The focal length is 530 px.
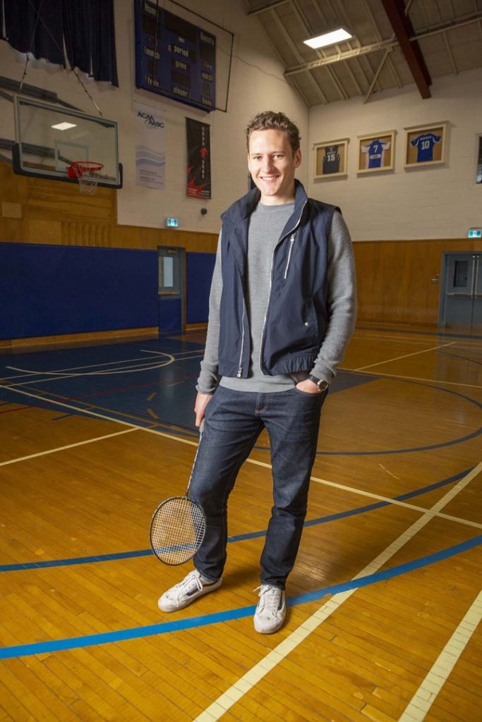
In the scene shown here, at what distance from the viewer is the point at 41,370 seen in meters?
8.06

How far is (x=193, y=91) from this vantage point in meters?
13.3

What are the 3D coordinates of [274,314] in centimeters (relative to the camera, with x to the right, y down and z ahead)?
(12, -17, 194)

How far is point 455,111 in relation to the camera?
47.9 ft

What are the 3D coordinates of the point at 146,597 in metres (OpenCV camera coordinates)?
(-0.43, 1.07, 2.40)

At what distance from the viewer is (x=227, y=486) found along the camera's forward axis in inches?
85.2

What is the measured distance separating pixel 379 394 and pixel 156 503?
4.04 metres

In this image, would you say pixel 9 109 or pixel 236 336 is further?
pixel 9 109

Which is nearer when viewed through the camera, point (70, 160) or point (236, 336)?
point (236, 336)

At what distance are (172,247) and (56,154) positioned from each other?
4.00 m

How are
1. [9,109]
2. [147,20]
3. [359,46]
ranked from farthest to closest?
[359,46], [147,20], [9,109]

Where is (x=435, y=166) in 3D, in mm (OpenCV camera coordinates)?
(5519, -5529, 15047)

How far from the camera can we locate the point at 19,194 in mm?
10312

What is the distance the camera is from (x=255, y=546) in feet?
9.42

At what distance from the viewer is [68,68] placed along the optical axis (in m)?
10.8

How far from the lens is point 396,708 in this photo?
1.79 meters

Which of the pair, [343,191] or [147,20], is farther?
[343,191]

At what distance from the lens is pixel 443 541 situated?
9.70 feet

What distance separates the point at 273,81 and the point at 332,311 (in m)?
16.1

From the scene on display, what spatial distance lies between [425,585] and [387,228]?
15.0 meters

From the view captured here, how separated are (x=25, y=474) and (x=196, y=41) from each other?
1273cm

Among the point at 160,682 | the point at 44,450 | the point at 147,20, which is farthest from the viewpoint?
the point at 147,20

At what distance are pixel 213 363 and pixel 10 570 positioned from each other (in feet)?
4.91
